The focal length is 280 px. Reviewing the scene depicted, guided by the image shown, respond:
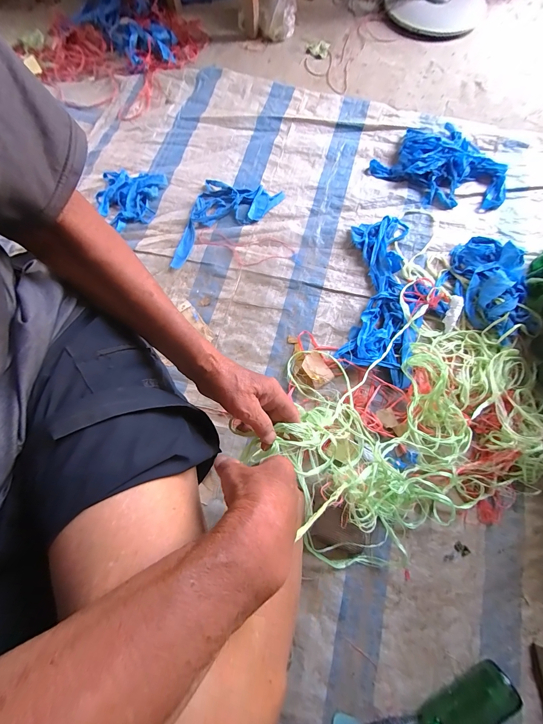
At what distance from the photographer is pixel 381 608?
632 mm

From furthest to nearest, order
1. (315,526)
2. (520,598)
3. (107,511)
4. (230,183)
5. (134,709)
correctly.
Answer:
(230,183) > (520,598) > (315,526) > (107,511) > (134,709)

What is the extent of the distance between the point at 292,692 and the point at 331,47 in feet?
7.686

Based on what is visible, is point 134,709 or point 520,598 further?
point 520,598

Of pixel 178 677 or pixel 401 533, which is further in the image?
pixel 401 533

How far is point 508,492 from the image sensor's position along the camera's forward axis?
26.55 inches

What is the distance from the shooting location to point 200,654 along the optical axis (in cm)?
16.0

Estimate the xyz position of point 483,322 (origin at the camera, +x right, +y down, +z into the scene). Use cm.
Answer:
(60.5, -11.2, 79.1)

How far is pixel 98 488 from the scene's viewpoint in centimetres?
22.5

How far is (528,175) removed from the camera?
1002mm

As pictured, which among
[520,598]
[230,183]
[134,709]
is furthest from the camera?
[230,183]

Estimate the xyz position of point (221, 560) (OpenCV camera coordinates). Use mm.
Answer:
(-33, 131, 182)

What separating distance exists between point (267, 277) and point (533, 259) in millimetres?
858

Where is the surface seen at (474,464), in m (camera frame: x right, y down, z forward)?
(0.481, 0.242, 0.659)

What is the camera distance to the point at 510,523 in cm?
67.8

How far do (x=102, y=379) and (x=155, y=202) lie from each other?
2.867 feet

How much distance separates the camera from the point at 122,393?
0.929 feet

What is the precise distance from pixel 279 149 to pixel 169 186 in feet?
1.416

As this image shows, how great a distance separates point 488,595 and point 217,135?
1.623 meters

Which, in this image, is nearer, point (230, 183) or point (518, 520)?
point (518, 520)

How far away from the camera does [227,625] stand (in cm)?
17.4

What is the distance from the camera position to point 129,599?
163mm

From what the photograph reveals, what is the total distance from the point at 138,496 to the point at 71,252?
0.830ft
